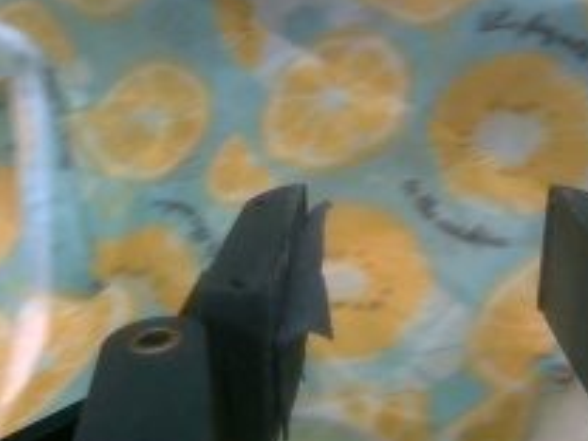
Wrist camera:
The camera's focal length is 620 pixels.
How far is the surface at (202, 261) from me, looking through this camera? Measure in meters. 0.183 m
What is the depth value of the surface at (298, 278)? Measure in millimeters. 91 mm
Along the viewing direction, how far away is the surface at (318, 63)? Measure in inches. 7.6 in
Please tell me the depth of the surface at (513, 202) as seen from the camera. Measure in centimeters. 16.9 cm
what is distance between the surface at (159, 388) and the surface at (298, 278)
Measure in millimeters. 32 mm
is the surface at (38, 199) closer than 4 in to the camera nope
